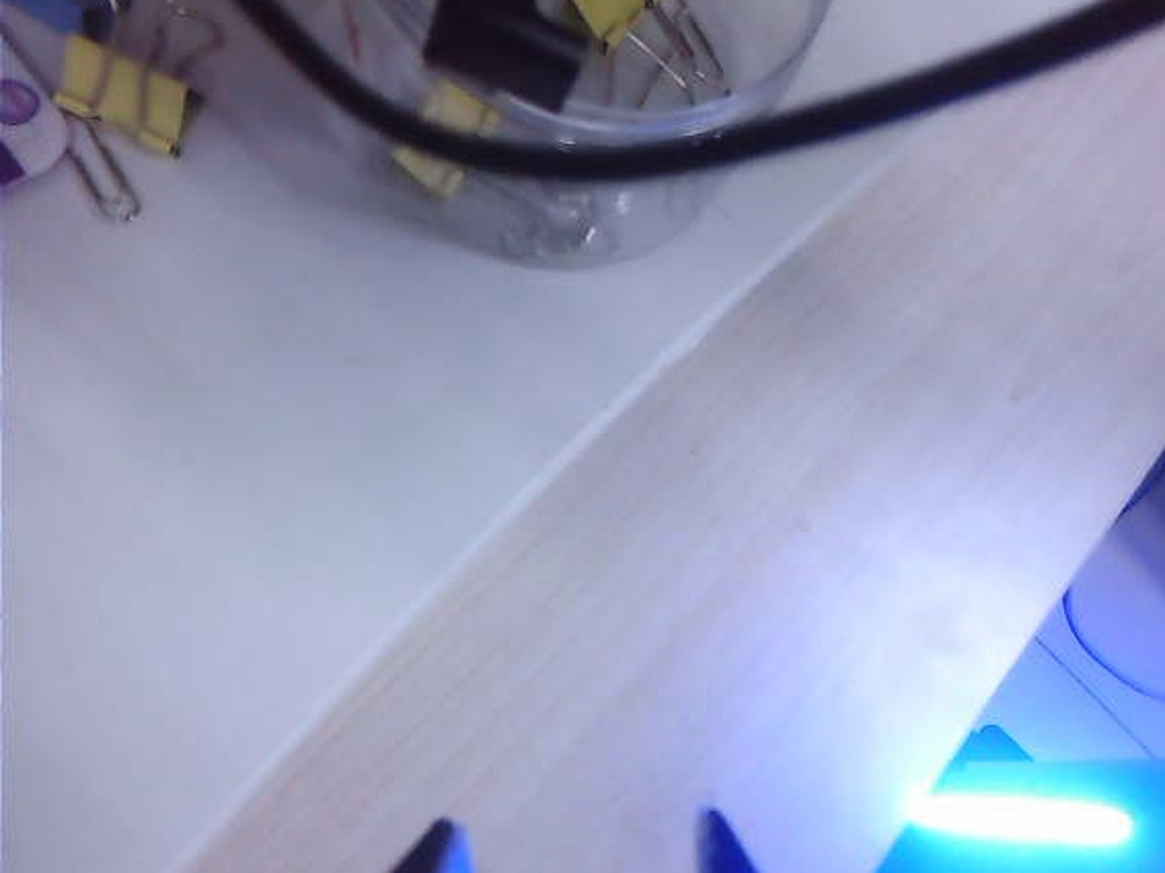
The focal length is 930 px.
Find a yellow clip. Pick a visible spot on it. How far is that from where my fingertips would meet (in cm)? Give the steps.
Where the fingertips would meet: at (583, 842), depth ≈ 9.5 cm
Yellow clip: at (107, 87), depth ≈ 20.2 cm
Ahead = object depth - fingertip depth = 20.2 - 9.5 = 10.7 cm
Right of the fingertips ≈ -11.3 cm
Down from the fingertips ≈ -12.0 cm
Straight-line distance = √(ahead² + right² + down²) = √(10.7² + (-11.3)² + (-12.0)²) = 19.7 cm
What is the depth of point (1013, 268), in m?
0.35
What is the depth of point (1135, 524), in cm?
124.9
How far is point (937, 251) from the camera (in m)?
0.34
